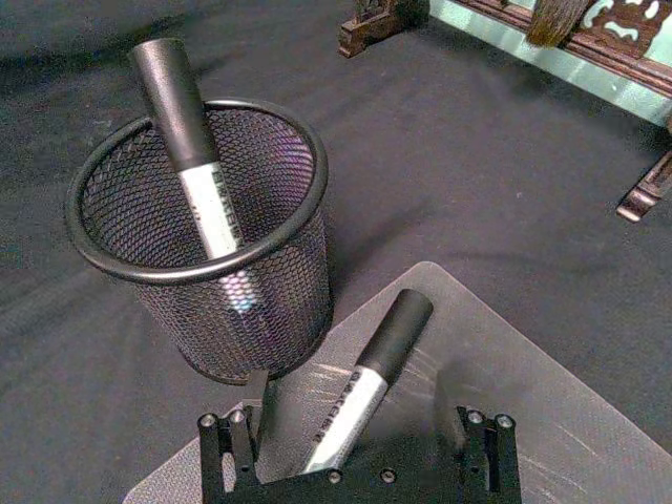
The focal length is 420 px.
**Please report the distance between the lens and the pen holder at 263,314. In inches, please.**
5.8

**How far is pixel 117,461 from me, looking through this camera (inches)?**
6.9

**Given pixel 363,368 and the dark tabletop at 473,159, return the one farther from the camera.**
dark tabletop at 473,159

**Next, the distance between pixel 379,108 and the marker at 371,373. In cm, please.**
21.1

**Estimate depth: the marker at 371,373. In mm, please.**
178

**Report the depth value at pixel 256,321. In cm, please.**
15.0

